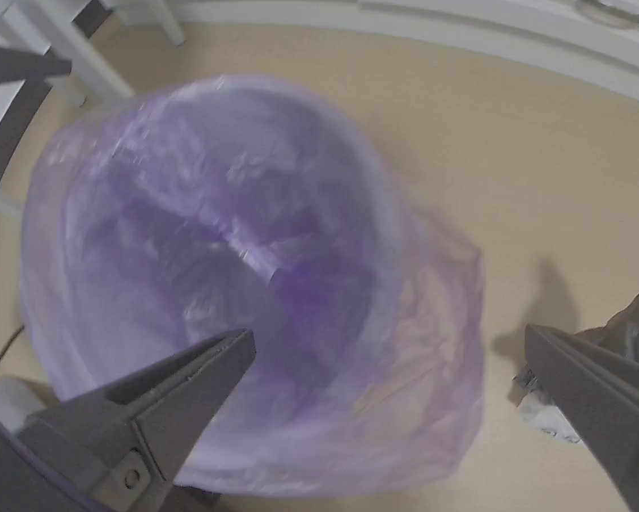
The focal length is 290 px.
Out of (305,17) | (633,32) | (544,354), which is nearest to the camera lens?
(544,354)

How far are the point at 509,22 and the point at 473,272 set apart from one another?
387 mm

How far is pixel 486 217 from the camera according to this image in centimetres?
34.3

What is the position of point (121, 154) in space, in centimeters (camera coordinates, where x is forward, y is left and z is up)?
(19.7, 15.2, 6.6)

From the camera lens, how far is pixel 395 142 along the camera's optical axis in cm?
39.4

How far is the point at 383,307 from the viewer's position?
125 millimetres

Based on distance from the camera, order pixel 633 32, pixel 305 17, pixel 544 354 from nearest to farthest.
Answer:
1. pixel 544 354
2. pixel 633 32
3. pixel 305 17

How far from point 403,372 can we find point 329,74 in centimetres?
47.0

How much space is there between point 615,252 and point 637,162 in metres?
0.176

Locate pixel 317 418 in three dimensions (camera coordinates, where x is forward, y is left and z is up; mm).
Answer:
(126, 3, -70)

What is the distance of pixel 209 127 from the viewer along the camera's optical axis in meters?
0.209

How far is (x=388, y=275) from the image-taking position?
0.127m

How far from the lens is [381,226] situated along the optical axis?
133 mm

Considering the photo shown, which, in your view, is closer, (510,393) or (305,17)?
(510,393)

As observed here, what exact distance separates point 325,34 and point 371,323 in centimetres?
56.9

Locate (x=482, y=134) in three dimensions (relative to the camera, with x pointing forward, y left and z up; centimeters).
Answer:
(36.2, -23.7, 17.2)

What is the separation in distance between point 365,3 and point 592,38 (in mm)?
388

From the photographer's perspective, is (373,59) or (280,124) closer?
(280,124)

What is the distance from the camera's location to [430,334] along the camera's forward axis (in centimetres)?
33.5

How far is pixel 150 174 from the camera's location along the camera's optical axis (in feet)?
0.732

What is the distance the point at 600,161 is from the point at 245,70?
2.149 ft

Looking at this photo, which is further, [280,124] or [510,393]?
[510,393]

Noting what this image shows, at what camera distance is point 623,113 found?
296 millimetres
